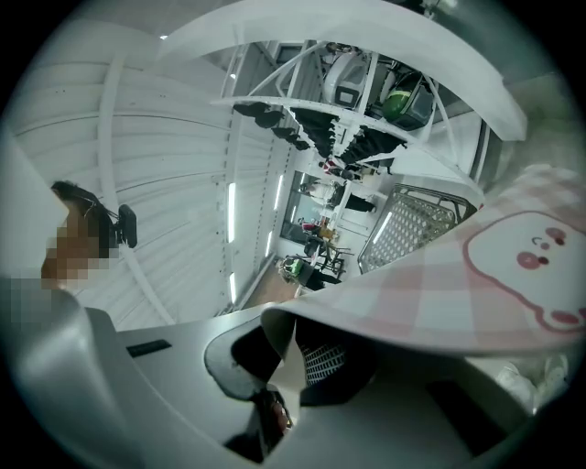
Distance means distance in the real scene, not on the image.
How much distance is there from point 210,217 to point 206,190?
1.733ft

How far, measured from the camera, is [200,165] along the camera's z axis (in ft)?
5.580

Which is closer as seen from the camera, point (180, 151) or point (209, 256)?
point (180, 151)

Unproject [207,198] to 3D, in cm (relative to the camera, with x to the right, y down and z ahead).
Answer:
(-145.2, -58.5, 209.8)

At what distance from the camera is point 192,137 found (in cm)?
137.8

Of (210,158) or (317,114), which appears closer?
(317,114)

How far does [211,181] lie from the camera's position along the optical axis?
2.063 metres

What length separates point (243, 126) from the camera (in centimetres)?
218.3

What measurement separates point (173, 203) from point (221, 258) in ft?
6.003

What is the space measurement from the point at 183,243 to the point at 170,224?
41.6 centimetres

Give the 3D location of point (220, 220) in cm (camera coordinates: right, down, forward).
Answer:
(-147.7, -25.1, 261.9)

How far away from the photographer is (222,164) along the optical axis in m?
2.132

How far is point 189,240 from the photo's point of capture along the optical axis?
77.82 inches

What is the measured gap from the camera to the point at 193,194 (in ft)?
5.884

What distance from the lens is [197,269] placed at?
2306mm

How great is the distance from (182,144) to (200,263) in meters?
2.054

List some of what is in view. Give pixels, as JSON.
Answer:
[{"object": "tablecloth", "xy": [439, 294]}, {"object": "table", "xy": [412, 224]}]

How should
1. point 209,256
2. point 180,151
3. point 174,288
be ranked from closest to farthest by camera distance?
1. point 180,151
2. point 174,288
3. point 209,256
